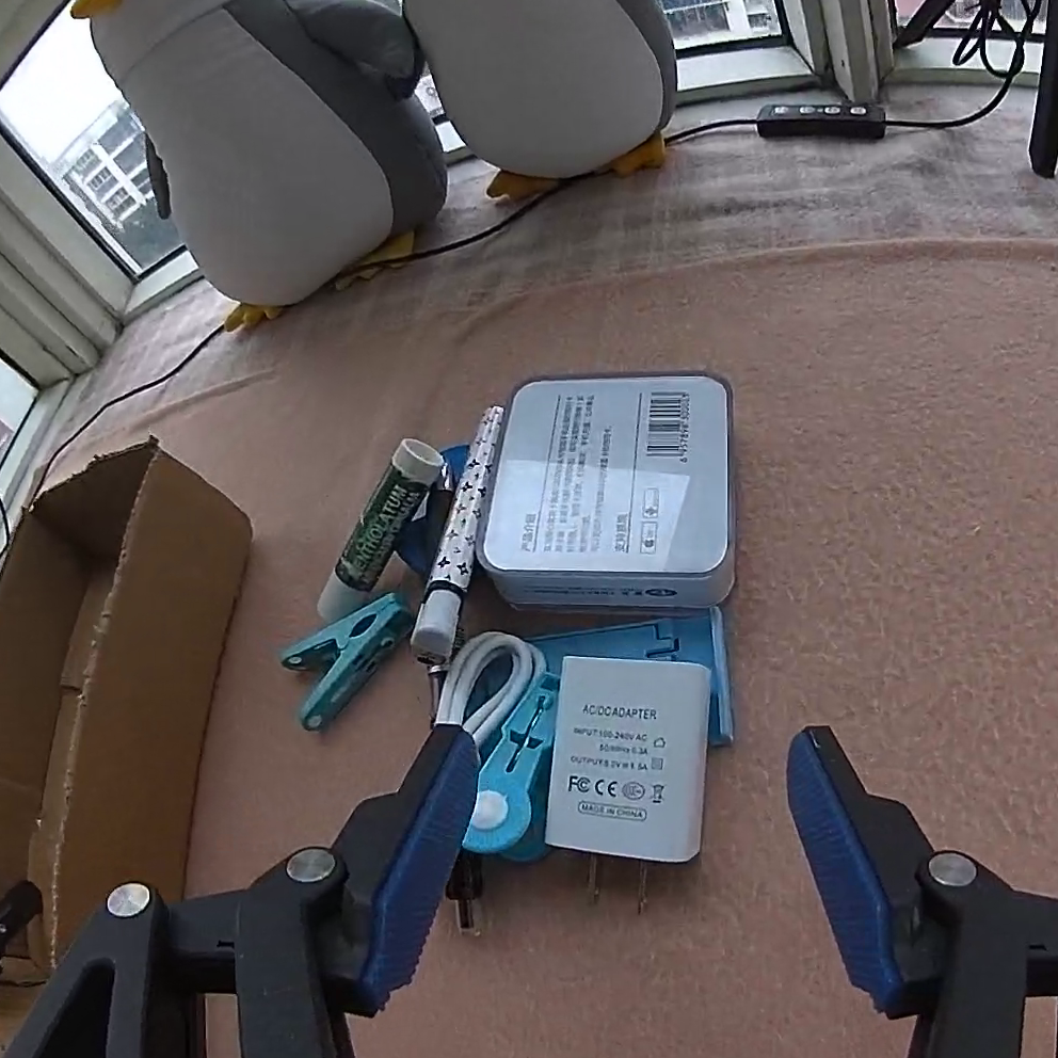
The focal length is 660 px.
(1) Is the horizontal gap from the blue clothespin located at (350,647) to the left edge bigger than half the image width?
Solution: no
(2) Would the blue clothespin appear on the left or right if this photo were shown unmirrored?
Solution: left
